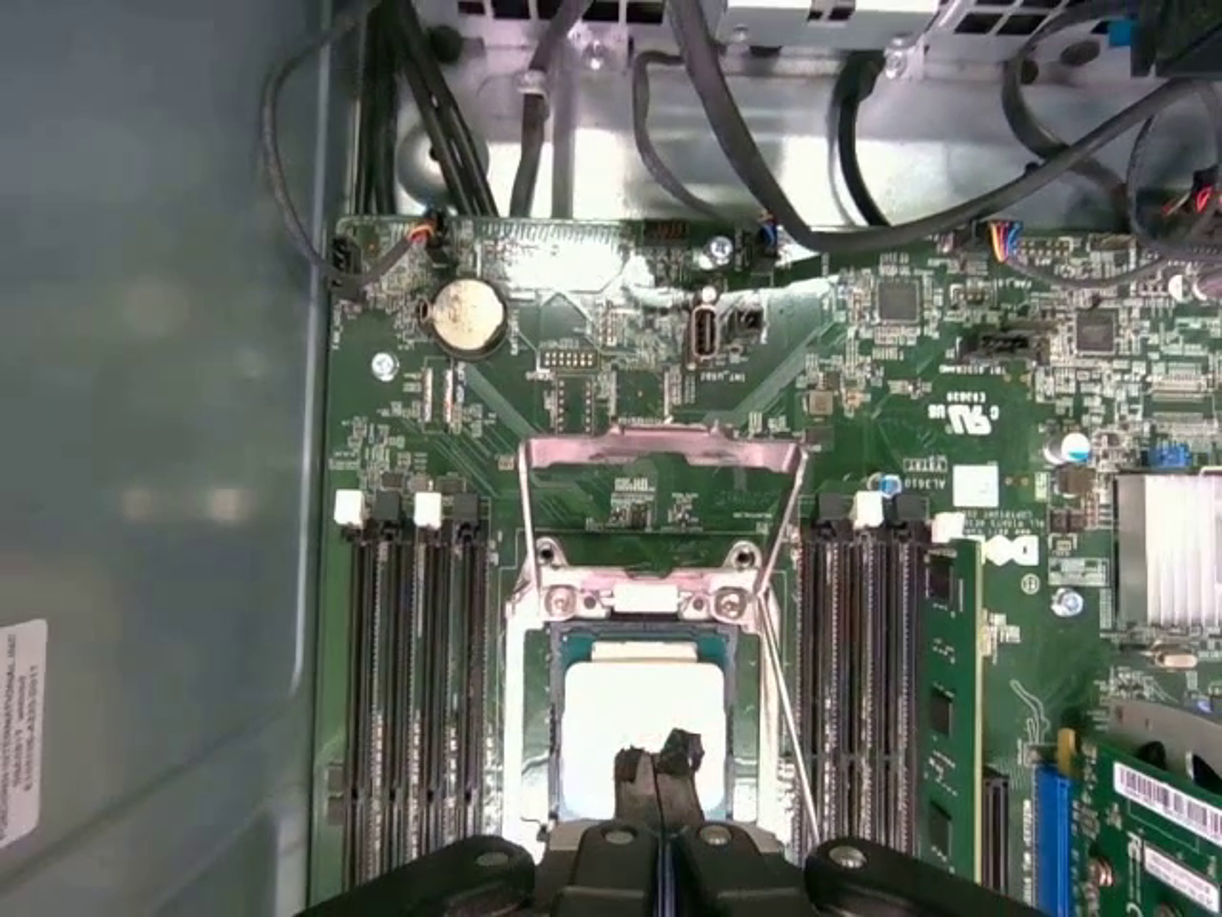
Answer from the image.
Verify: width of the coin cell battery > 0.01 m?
yes
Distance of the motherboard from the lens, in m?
0.22 m
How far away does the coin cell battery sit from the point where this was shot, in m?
0.21 m
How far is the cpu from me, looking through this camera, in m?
0.20 m
